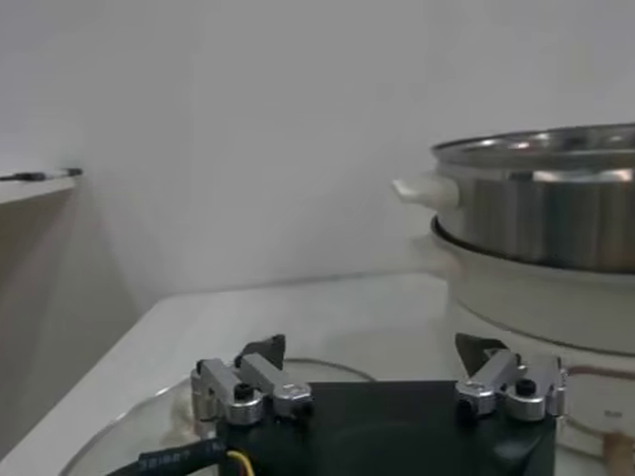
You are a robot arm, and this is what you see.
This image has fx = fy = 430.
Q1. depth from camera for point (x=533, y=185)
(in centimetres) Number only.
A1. 25.9

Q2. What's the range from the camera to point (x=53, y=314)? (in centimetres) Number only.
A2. 74.9

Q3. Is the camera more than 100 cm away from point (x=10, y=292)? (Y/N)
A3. N

